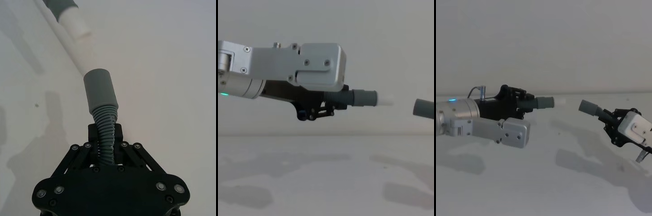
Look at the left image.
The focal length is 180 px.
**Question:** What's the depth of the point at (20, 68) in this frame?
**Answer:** 24.7 cm

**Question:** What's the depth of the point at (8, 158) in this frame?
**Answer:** 18.3 cm

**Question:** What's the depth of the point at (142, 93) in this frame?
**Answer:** 35.4 cm

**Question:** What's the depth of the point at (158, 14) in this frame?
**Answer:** 35.7 cm

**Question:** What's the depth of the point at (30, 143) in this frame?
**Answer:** 20.8 cm

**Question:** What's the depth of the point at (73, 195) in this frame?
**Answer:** 9.7 cm

